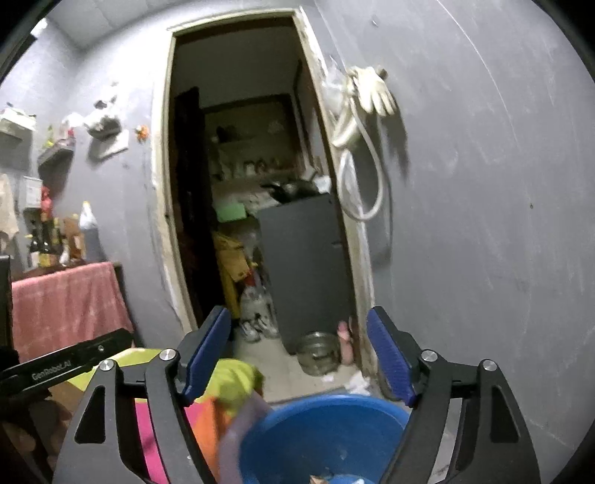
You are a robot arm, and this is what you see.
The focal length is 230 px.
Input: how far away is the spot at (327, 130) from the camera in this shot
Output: 83.2 centimeters, roughly.
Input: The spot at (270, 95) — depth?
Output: 192.3 centimeters or so.
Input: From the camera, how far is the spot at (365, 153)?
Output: 76.1 centimeters or so.
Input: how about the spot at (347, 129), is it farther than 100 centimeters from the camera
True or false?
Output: False.
